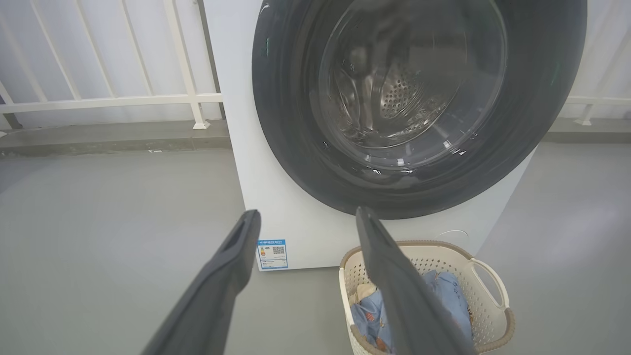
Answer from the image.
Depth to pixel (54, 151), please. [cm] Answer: Somewhere near 104.1 centimeters.
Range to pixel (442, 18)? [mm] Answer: 340 millimeters.
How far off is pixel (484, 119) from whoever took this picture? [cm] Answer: Depth: 41.2 centimeters.
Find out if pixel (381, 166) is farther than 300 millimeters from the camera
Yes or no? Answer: Yes
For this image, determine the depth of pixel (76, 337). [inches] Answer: Close to 18.6 inches.
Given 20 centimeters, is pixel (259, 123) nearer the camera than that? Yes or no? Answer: No
